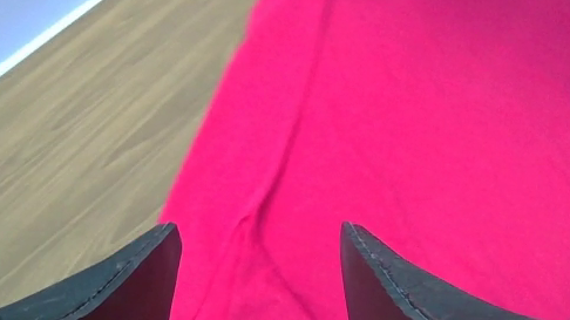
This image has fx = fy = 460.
Depth-wise, along the approach, the cloth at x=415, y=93 lies in front of the fingers by 9.9 inches.
Measured left/right from the fingertips, the cloth sits 5.4 inches right.
